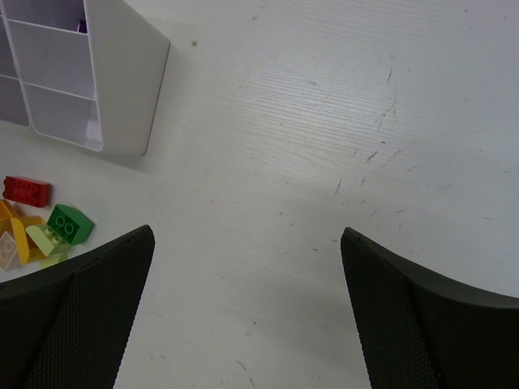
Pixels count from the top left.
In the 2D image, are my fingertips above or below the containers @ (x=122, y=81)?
Below
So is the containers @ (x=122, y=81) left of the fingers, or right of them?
Left
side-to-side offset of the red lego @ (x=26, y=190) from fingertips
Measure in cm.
Left: 30.0 centimeters
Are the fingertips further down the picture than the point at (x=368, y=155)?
Yes
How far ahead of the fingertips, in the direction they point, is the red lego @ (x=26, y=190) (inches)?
7.3 inches
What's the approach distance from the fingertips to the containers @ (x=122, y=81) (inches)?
8.0 inches
